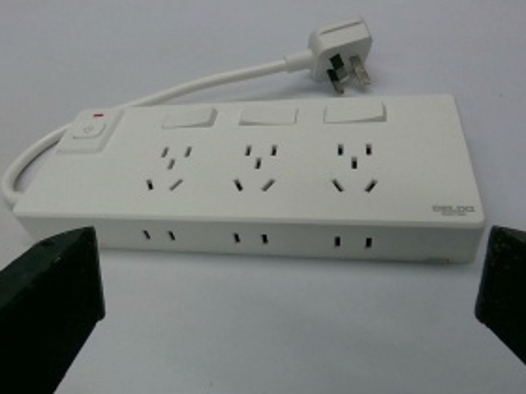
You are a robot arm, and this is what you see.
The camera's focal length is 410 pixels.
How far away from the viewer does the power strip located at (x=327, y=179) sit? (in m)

Roughly 0.180 meters.

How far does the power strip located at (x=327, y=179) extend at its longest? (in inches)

Around 8.2 inches long.

